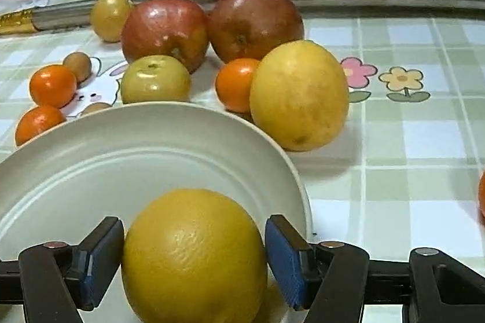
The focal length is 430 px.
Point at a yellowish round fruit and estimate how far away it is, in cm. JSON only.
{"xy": [299, 93], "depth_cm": 21.2}
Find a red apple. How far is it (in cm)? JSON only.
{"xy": [164, 25], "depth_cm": 30.2}
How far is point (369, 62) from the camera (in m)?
0.294
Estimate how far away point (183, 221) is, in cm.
13.1
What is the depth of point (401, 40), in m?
0.306
